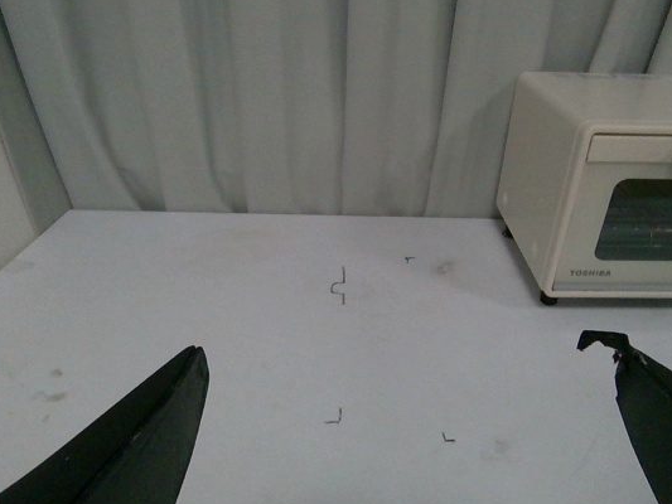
1. What's the camera's distance to the oven located at 641,187? Give it in cm. Reply in plain English.
44.0 cm.
2. What's the camera's distance to point 638,192? Give it in cm. Reply in plain English.
44.2 cm.
3. What's the camera's distance to point 72,71? Give it in cm. Reply in plain English.
58.2 cm.
4. What's the camera's distance to point 49,289? Give it in cm. Reply in plain English.
56.8 cm.
5. What's the camera's distance to point 266,206? Give it in cm. Reply in plain English.
68.4 cm.
6. What's the camera's distance to point 209,485? Give it in cm. Reply in plain English.
36.2 cm.
